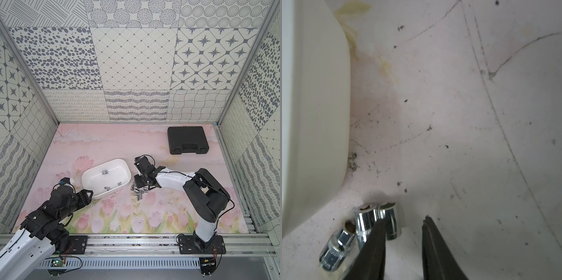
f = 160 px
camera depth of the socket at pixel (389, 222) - 10.1 cm
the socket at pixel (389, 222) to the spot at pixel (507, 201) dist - 7.6 cm
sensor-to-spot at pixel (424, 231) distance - 9.1 cm
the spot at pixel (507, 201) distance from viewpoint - 10.8 cm
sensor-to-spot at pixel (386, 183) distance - 11.3 cm
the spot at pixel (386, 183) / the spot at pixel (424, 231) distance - 4.0 cm
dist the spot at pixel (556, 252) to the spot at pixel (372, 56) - 16.9 cm
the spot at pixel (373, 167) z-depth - 11.3 cm
